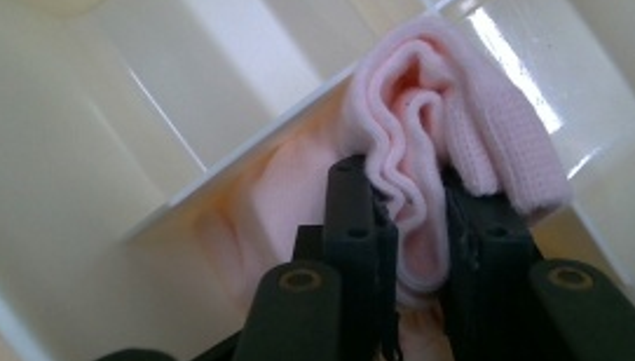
distant one of the surface at (120, 327), the surface at (62, 12) - The surface at (62, 12)
distant one of the surface at (205, 263), the surface at (158, 17) - The surface at (158, 17)
distant one of the surface at (626, 169), the surface at (24, 123) - The surface at (626, 169)
the surface at (533, 10) observed depth - 5 in
the surface at (24, 123) / the surface at (158, 17) distance - 2 in
